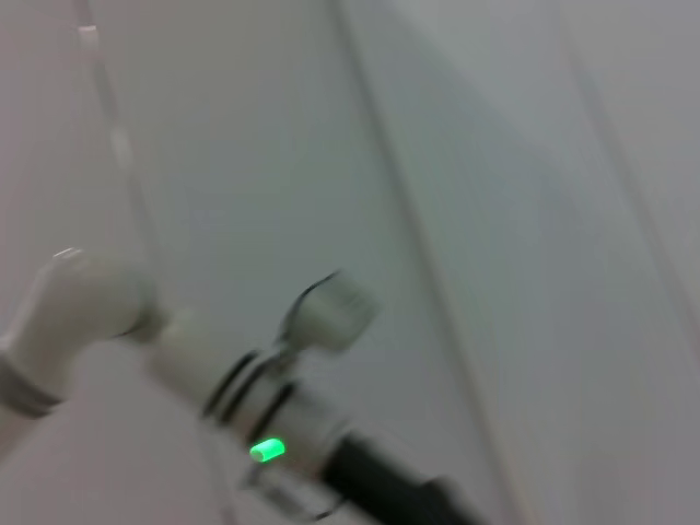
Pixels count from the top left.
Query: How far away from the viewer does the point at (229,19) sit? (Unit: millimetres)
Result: 892 mm.
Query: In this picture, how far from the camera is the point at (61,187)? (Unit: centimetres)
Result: 79.5 cm.
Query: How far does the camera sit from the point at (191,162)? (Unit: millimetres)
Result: 840 mm.
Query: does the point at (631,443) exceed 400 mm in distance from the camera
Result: Yep.
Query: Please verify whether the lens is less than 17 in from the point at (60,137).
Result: Nope.
